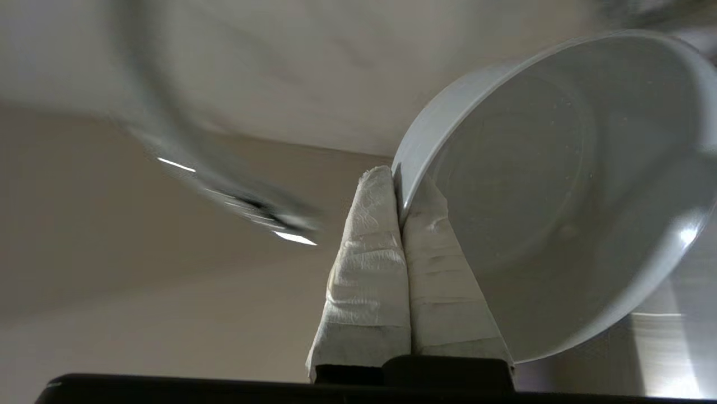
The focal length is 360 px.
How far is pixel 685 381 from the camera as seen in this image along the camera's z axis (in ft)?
1.37

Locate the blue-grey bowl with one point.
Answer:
(554, 191)

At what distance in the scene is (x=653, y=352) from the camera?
44.1 centimetres

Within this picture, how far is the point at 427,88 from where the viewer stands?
0.48m

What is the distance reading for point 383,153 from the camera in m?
0.67
